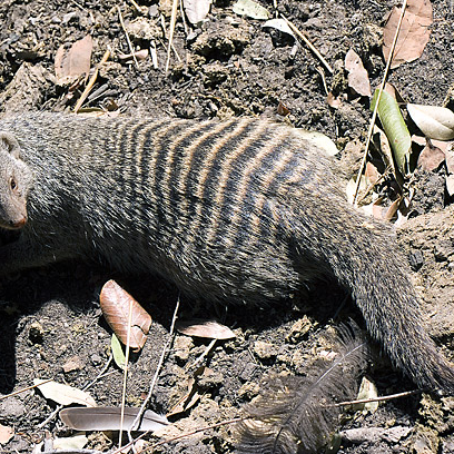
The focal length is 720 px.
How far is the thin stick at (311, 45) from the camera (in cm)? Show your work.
Opposite edges: (283, 17), (333, 72)
Real size ≈ 41.7 cm
Size in the image = sqrt((333 - 283)^2 + (72 - 17)^2) = 74 px
Depth = focal length * real size / size in the image = 720 * 41.7 / 74 = 405.7 cm
